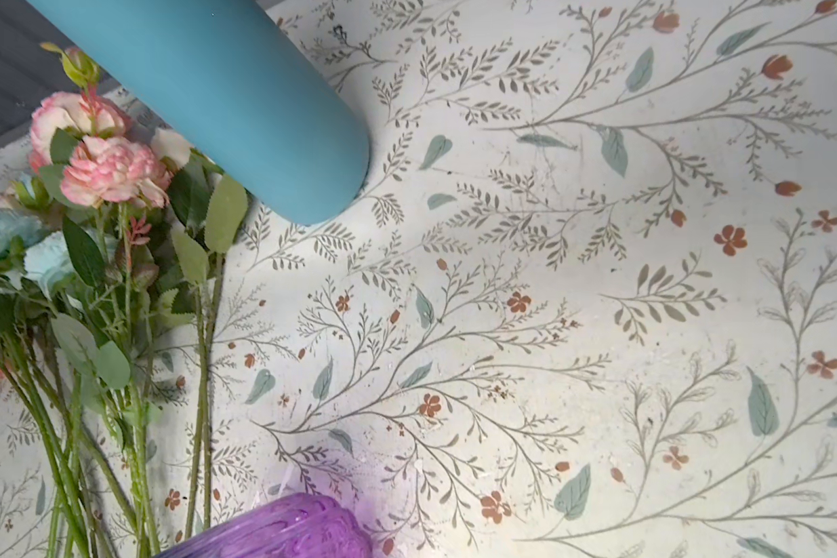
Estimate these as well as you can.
Would the pink rose at (116, 169) need a longer hook than the teal cylinder vase to pull it in to the camera? Format: JSON -> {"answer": "yes"}
If y grows downward from the top of the photo, does the teal cylinder vase have a smaller y than the pink rose at (116, 169)? Format: JSON -> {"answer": "yes"}
Turn the image upside down: which of the teal cylinder vase or the pink rose at (116, 169) would now appear lower? Format: JSON -> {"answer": "the teal cylinder vase"}
